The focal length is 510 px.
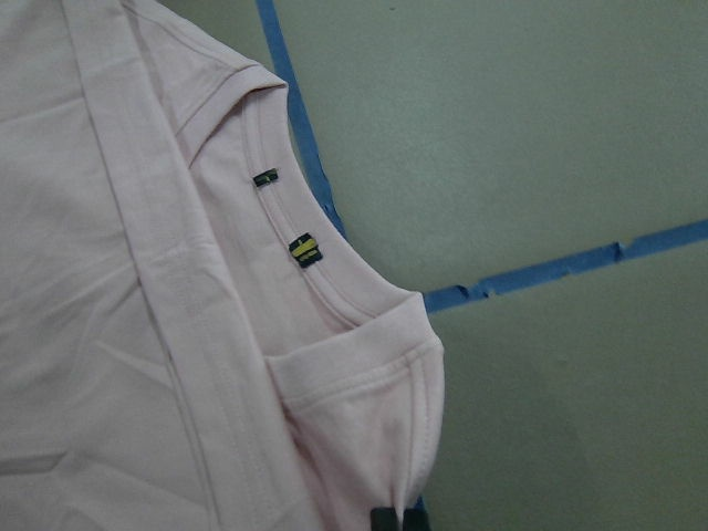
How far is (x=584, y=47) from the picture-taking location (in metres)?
0.300

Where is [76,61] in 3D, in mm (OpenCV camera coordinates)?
(-157, -115, 288)

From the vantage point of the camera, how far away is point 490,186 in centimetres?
26.0

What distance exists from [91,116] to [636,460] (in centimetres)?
30.7

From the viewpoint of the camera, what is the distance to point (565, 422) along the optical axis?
21.4 centimetres

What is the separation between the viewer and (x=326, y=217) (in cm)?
24.6

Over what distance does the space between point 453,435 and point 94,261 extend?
0.588 ft

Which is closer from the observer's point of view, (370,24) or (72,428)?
(72,428)

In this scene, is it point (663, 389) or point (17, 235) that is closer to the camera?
point (663, 389)

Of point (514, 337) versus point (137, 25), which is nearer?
point (514, 337)

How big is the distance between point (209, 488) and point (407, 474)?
78mm

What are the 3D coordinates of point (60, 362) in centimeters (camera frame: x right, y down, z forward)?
(-13.0, 4.3, 22.5)

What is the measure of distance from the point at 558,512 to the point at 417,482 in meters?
0.070

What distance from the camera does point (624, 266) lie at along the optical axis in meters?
0.243

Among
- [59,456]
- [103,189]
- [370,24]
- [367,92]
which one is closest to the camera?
[59,456]

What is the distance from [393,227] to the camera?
251mm

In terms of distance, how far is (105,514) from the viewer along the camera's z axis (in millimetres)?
197

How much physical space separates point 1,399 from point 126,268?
0.248ft

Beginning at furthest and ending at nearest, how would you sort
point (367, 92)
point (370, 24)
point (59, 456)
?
point (370, 24) → point (367, 92) → point (59, 456)

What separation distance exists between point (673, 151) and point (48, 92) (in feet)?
1.116

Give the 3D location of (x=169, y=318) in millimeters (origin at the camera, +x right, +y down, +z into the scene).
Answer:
(-81, 24, 223)

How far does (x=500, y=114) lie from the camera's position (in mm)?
280

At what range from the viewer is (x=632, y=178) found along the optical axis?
263mm
